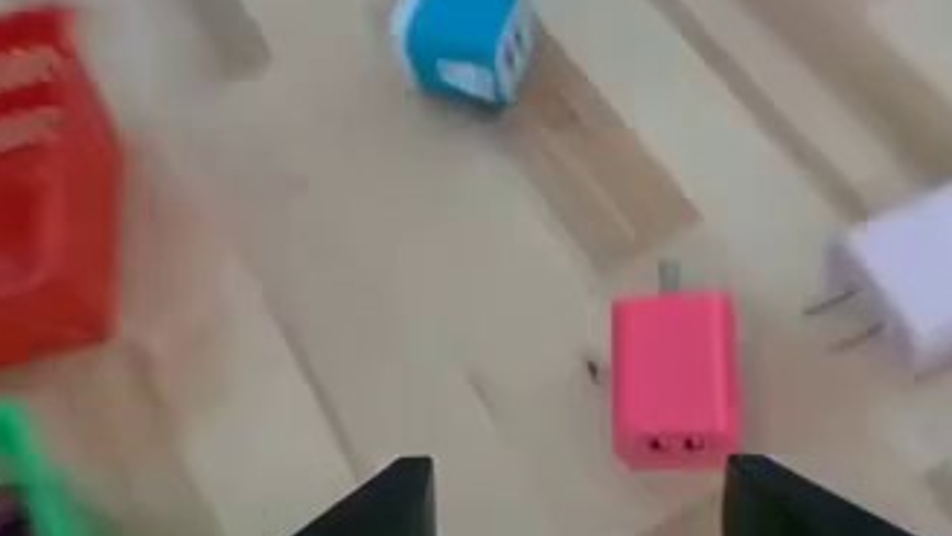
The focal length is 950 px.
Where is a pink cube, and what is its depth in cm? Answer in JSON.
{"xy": [673, 327], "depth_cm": 24.5}
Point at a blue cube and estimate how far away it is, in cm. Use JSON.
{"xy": [467, 36], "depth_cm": 30.9}
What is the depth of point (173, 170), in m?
0.348
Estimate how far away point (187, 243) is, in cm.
33.1
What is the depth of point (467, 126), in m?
0.331
